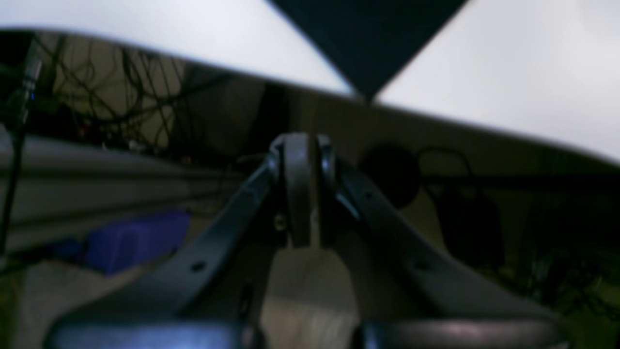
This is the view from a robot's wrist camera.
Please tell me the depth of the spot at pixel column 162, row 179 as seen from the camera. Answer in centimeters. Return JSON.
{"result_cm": 29.8}
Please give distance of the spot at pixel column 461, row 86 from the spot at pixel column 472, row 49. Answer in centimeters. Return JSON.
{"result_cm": 3.1}
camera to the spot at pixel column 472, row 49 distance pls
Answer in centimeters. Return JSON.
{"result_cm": 20.8}
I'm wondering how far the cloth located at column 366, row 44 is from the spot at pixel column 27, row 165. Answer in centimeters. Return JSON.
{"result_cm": 27.0}
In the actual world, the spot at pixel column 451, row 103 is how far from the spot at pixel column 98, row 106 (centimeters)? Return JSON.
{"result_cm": 108.1}
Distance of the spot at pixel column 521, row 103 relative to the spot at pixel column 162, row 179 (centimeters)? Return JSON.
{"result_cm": 35.0}
